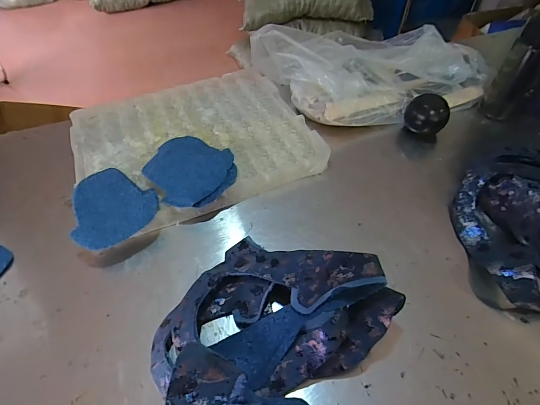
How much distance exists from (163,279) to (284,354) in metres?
0.207

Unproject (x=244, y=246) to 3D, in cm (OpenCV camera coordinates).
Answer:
(-3.8, 6.6, 47.2)

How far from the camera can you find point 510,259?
0.434m

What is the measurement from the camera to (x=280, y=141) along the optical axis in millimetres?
635

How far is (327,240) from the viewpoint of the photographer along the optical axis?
510mm

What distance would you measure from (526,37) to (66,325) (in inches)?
35.99

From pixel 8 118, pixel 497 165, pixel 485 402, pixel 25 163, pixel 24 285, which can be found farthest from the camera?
pixel 8 118

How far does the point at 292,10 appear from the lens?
235.3cm

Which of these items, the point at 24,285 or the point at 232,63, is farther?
the point at 232,63

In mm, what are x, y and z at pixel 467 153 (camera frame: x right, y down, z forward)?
(448, -112, 723)

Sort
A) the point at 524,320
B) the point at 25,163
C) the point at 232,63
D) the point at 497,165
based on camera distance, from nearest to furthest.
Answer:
the point at 524,320 < the point at 497,165 < the point at 25,163 < the point at 232,63

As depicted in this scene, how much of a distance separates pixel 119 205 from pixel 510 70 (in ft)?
2.570

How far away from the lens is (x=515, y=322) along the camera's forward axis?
1.419ft

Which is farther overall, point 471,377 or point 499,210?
point 499,210

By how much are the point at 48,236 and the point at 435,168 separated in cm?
69.2

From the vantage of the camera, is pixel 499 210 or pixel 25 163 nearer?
pixel 499 210

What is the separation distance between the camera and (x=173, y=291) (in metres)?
0.457

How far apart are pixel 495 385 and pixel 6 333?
0.623m

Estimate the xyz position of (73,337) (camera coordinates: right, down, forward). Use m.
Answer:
(-0.259, 0.177, 0.418)

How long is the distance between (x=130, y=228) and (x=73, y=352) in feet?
0.576

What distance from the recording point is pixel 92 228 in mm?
481

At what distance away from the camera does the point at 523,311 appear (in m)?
0.422

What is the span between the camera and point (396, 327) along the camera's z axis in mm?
412
